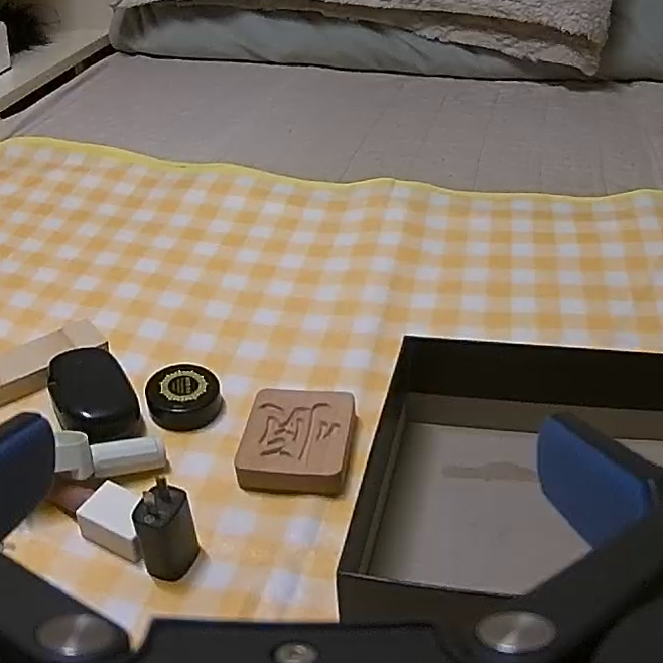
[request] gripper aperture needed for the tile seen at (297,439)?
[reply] approx. 6.7 centimeters
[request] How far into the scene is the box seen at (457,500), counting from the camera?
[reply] approx. 40.2 centimeters
